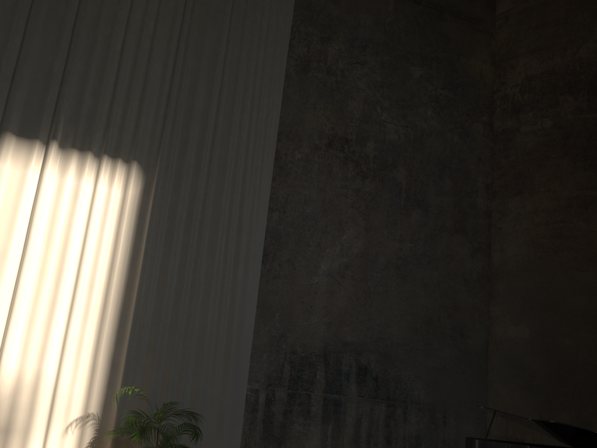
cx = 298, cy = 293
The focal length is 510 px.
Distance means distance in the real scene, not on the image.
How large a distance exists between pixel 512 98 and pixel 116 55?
6.64 metres

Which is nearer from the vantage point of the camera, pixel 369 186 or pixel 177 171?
pixel 177 171

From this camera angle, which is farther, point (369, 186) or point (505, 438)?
point (369, 186)

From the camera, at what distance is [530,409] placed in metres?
7.74

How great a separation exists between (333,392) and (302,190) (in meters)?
3.08

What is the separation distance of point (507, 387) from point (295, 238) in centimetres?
404

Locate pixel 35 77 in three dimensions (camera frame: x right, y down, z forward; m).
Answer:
(-3.51, -2.88, 6.83)

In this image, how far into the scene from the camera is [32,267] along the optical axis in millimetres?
6416

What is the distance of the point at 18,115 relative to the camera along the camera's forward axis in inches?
262

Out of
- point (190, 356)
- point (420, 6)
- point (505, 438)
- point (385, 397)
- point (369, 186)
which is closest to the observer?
point (505, 438)

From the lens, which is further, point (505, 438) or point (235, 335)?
point (235, 335)

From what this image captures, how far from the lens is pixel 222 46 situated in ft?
25.3

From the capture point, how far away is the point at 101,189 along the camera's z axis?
6.81m

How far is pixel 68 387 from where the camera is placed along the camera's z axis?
626 centimetres

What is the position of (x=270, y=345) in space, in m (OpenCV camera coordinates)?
(-0.40, 0.74, 7.29)

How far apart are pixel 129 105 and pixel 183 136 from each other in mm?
823

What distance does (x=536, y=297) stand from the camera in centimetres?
808

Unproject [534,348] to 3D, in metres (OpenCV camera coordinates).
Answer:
(3.65, 0.85, 7.91)

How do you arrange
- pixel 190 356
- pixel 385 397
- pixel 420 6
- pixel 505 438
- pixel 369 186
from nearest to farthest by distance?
pixel 505 438 → pixel 190 356 → pixel 385 397 → pixel 369 186 → pixel 420 6

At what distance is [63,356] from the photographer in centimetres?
629

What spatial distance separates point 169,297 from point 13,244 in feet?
6.54

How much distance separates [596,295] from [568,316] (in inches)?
20.0

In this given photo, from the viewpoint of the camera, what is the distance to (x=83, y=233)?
22.0 ft
